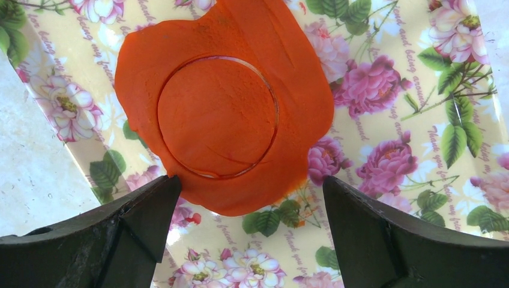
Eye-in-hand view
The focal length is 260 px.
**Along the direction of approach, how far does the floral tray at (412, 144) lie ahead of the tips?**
1.5cm.

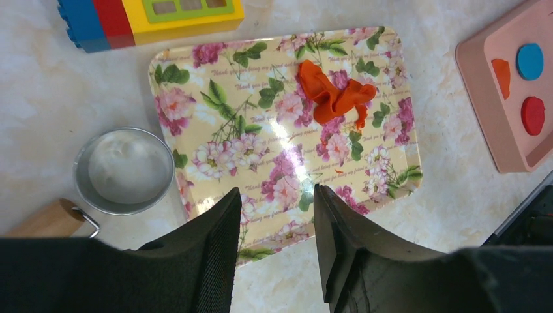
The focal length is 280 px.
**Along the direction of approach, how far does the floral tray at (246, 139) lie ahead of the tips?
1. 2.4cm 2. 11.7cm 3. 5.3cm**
2

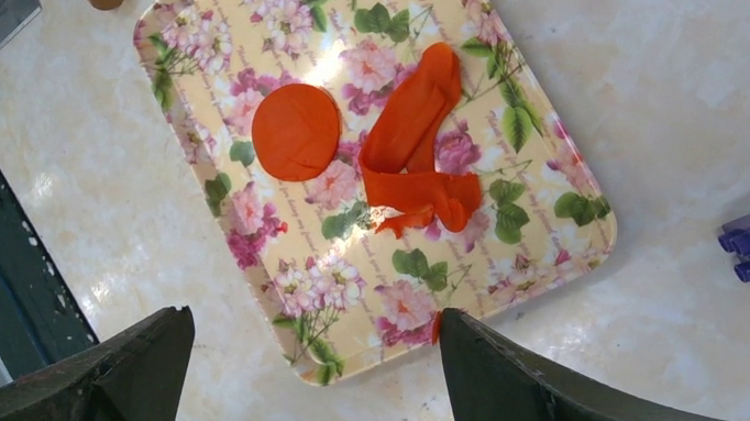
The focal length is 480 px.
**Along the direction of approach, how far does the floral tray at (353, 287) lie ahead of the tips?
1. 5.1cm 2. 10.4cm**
2

